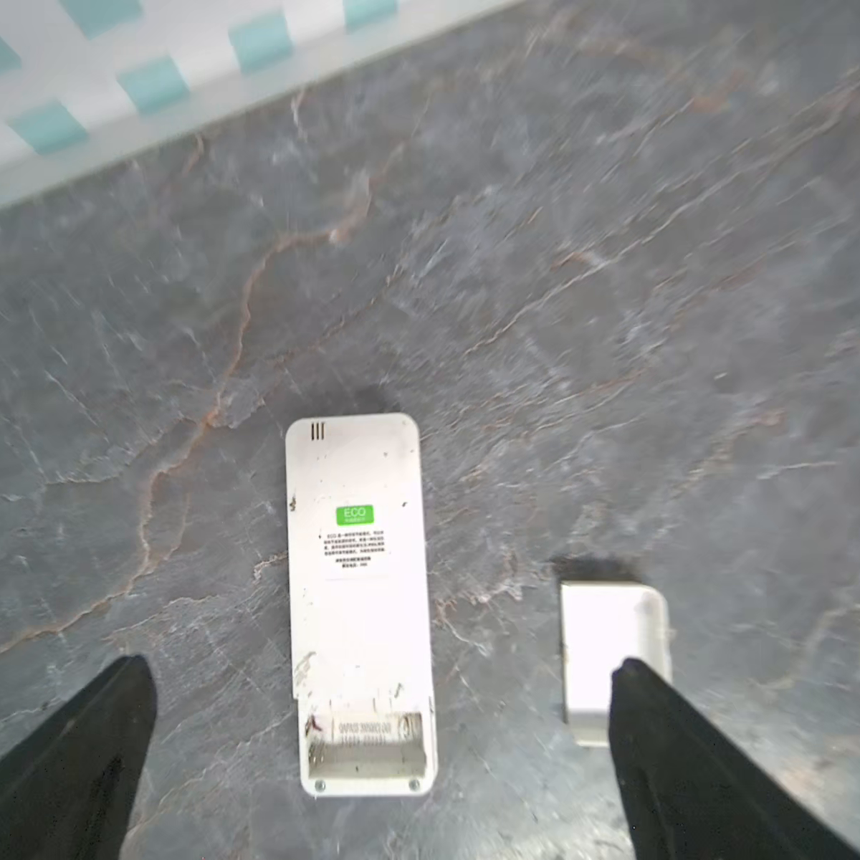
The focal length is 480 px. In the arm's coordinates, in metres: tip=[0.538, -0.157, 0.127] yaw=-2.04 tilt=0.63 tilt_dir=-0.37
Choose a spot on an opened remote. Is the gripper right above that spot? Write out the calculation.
Opened remote: at (359, 595)
Spot straight below the gripper: (387, 595)
Error right in the image ≈ -0.011 m
Error up in the image ≈ 0.000 m
Image right, in the arm's axes = (cos(yaw), sin(yaw)) = (cos(-2.04), sin(-2.04)) = (-0.452, -0.892)
Image up, in the arm's axes = (-sin(yaw), cos(yaw)) = (0.892, -0.452)
Move = error right × image right + error up × image up = -0.011 × (-0.452, -0.892) + 0.000 × (0.892, -0.452) = (0.005, 0.010) m
Target = tip + move = (0.538, -0.157) + (0.005, 0.010) = (0.543, -0.147) m
Distance to move = √(0.005² + 0.010²) = 0.011 m
Lined up (within 0.02 m)? 0.011 < 0.02, so yes
